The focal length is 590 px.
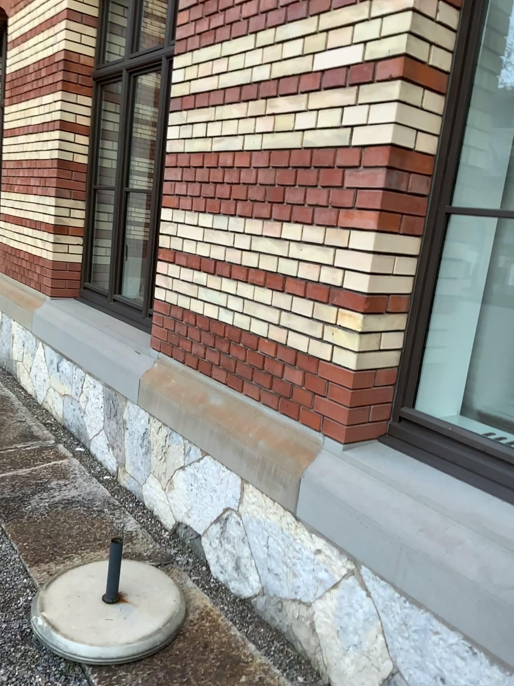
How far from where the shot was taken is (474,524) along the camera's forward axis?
1.76 metres

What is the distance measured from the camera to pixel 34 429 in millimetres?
4037

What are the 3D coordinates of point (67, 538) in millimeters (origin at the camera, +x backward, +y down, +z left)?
(-2799, 921, 895)

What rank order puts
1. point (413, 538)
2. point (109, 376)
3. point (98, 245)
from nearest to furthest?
point (413, 538), point (109, 376), point (98, 245)

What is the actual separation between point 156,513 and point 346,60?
232 cm

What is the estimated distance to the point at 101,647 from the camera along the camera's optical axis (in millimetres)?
2095

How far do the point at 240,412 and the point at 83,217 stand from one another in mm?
2836

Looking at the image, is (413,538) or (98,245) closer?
(413,538)

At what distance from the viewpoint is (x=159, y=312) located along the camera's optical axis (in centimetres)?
326

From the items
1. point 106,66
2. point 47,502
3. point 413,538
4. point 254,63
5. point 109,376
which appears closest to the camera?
point 413,538

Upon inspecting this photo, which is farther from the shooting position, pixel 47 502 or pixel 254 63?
pixel 47 502

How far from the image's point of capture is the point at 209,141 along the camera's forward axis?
2803 millimetres

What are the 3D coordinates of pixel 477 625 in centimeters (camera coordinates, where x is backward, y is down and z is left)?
(-164, 77, -61)

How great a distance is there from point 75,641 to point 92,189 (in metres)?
3.52

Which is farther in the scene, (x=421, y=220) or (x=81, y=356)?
(x=81, y=356)

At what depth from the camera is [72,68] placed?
449cm

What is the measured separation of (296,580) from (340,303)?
3.49 feet

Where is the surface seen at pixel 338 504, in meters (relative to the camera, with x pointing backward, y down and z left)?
(-2.08, 0.57, -0.28)

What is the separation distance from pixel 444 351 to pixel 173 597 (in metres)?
1.51

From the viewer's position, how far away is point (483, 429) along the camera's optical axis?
6.69ft

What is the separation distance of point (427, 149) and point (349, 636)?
5.51 ft

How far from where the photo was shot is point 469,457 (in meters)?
2.05

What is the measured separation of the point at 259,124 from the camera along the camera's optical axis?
2.49 meters
